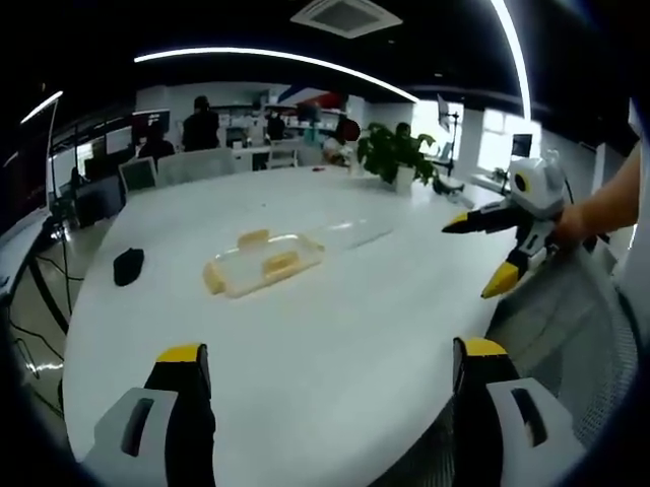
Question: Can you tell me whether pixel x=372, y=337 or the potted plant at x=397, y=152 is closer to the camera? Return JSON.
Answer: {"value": "pixel x=372, y=337"}

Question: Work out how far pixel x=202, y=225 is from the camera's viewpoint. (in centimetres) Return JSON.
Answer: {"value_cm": 44.6}

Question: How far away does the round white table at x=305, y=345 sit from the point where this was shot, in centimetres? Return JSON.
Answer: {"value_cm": 21.2}

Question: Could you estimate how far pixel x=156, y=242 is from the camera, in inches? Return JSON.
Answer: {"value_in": 14.1}

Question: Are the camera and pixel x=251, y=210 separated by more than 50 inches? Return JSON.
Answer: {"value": false}

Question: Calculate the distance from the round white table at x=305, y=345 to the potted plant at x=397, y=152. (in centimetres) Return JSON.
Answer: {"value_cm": 77.1}

